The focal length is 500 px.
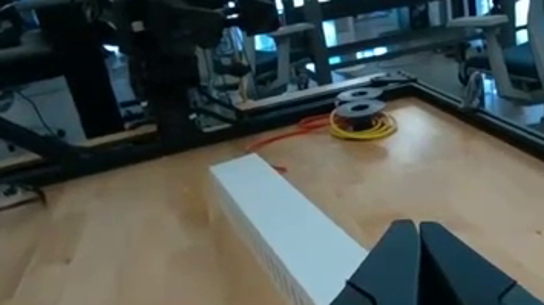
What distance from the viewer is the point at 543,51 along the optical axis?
1.667 m

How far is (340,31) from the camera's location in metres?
2.724

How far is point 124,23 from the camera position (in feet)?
1.799

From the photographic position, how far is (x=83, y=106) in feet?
3.466

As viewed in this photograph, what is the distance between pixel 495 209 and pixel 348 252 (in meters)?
0.173

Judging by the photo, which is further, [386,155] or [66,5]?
[66,5]

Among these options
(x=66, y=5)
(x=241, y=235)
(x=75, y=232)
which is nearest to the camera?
(x=241, y=235)

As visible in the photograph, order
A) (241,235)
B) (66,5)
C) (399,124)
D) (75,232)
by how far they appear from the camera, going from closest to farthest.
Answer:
(241,235)
(75,232)
(399,124)
(66,5)

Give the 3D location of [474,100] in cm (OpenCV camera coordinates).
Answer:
(27.7, -7.2, 64.6)

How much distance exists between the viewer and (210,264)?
45.4 centimetres

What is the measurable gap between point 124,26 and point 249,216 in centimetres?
25.9

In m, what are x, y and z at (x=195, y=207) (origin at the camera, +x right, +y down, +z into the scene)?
(-0.080, 0.061, 0.569)

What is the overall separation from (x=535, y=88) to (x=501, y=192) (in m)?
1.583

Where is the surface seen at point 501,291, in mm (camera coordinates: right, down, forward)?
(32, 20, 65)

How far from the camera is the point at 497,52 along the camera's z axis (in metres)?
1.847

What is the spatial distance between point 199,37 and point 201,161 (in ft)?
0.674

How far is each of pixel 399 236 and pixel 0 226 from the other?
2.084ft

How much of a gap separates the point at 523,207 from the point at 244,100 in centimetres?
54.4

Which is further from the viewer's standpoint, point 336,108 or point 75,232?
point 336,108

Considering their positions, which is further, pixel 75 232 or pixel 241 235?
pixel 75 232

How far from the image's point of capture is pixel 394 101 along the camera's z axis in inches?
30.56

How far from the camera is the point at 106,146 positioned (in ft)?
2.573

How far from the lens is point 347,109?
681mm
